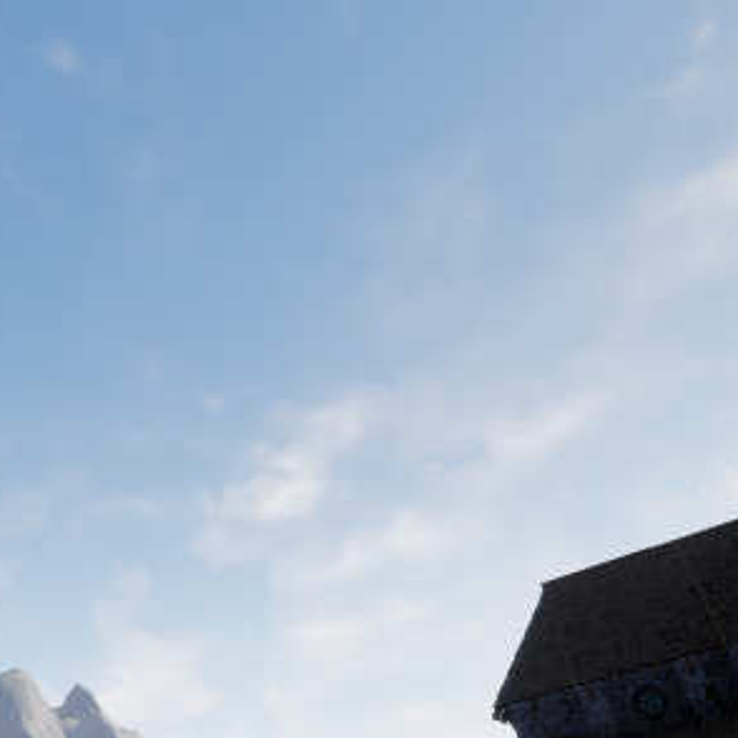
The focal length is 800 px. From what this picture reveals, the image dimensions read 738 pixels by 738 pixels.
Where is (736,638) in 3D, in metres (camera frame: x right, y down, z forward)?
(13.98, 11.09, 34.50)

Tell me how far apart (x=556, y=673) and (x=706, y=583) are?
7.44m

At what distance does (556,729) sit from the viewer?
35534 mm

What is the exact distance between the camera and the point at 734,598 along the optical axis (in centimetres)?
3630

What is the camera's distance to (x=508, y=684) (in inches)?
1457

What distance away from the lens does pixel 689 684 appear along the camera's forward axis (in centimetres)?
3456

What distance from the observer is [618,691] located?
116 ft

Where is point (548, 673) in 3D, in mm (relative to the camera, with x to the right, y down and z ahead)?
(7513, 13847, 36648)

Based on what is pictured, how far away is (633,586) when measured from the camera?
3908 cm

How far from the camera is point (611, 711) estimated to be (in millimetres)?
35025

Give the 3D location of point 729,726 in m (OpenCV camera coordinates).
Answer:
(13.00, 13.76, 32.21)

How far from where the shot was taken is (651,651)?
35.6 metres

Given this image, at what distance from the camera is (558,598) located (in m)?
40.3
